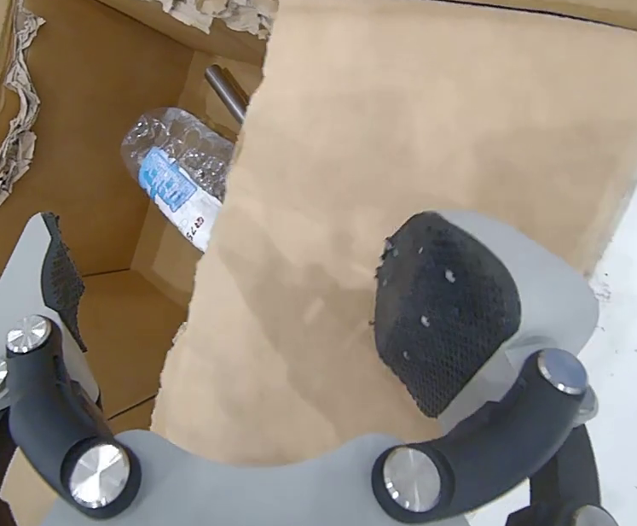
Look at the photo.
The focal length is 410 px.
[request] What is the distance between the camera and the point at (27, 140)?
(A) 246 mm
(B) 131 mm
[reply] (A) 246 mm
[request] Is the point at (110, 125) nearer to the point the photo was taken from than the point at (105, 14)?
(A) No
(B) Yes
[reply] (A) No
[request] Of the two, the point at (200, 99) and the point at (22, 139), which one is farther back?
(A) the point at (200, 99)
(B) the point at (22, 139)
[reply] (A) the point at (200, 99)
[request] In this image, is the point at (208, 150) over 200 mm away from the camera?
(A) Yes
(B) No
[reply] (A) Yes
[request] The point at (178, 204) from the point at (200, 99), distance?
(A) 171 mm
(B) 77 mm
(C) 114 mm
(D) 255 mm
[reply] (C) 114 mm
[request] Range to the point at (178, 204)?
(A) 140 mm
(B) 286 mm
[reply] (B) 286 mm
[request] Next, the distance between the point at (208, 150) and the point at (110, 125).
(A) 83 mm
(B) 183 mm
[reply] (A) 83 mm
